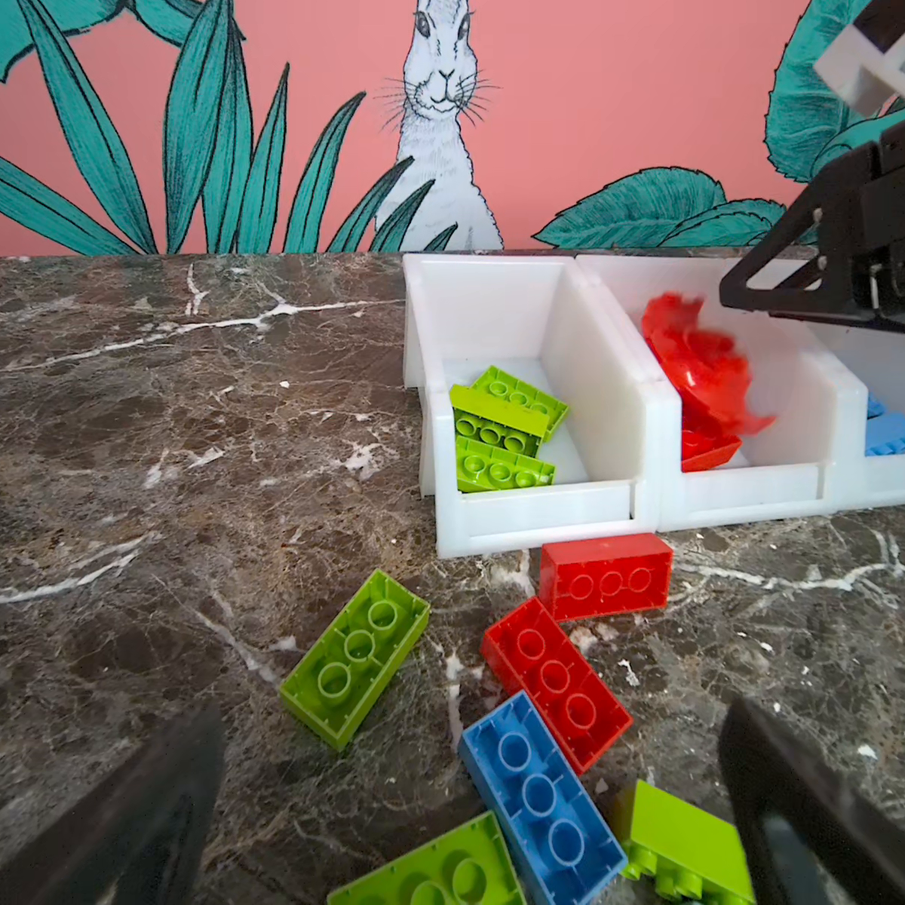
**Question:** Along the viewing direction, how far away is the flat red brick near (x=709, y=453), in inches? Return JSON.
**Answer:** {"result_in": 12.5}

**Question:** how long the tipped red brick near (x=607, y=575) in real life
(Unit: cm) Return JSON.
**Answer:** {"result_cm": 6.9}

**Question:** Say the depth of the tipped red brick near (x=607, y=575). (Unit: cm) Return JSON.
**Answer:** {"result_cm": 25.4}

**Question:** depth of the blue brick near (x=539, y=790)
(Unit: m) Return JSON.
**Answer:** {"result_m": 0.197}

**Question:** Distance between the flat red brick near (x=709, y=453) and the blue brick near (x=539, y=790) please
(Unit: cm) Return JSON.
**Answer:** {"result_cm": 20.9}

